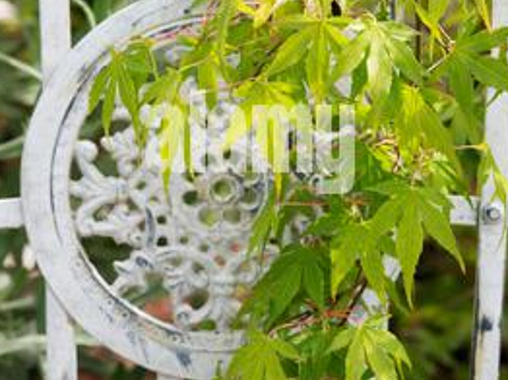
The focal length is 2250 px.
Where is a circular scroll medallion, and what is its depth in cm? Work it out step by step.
Pixel: (138, 216)
Edges: (88, 37), (192, 379)
Size in pixels = sqrt((192 - 88)^2 + (379 - 37)^2) = 357 px
True size ≈ 20.3 cm
Depth = focal length * true size / size in pixels = 2250 * 20.3 / 357 = 127.9 cm
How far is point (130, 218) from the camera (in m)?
1.273
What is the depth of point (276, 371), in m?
1.204
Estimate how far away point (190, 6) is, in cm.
123.8
